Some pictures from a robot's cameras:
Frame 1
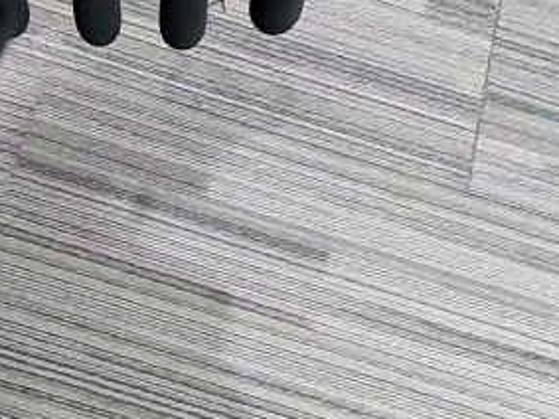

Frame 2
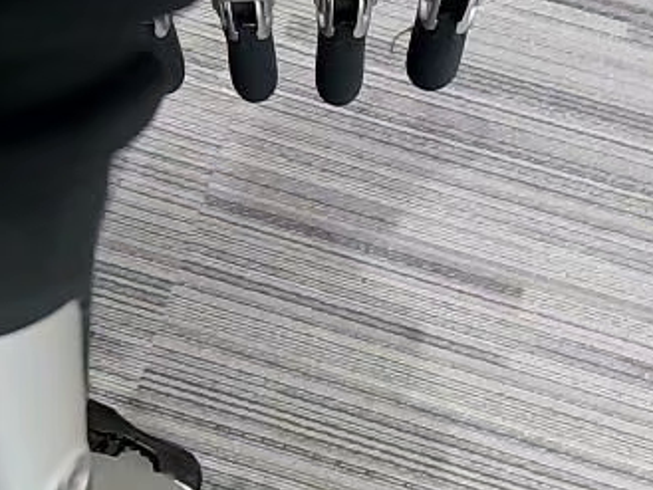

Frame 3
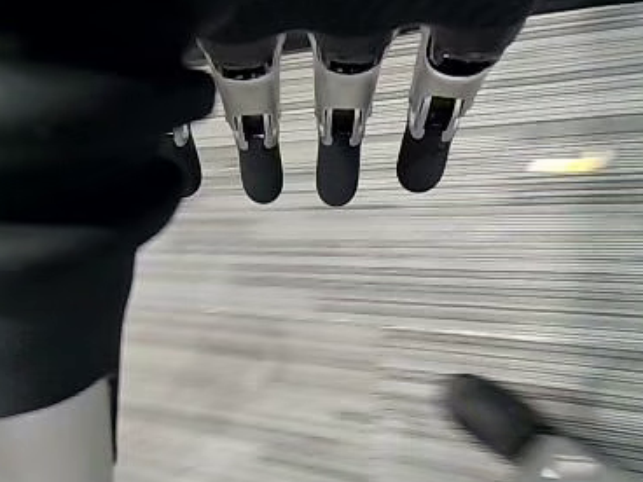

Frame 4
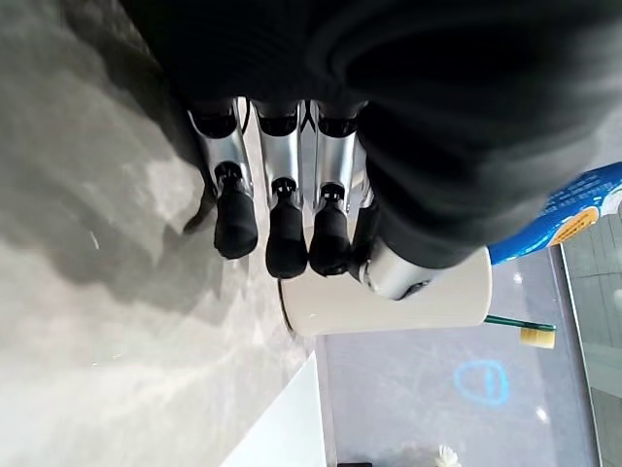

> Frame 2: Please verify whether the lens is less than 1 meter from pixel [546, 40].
Yes
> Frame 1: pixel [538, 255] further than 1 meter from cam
No
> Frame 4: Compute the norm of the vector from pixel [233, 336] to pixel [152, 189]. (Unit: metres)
0.070 meters
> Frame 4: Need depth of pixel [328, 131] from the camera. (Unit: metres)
0.115 meters
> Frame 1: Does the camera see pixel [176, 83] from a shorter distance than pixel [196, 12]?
No
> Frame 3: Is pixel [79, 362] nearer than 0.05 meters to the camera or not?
No
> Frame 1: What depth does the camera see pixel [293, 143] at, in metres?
0.631 meters
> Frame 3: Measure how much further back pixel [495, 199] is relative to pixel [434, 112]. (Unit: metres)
0.507 meters
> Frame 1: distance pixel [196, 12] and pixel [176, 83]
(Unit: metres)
0.435 meters
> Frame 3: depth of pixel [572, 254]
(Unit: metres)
0.608 meters
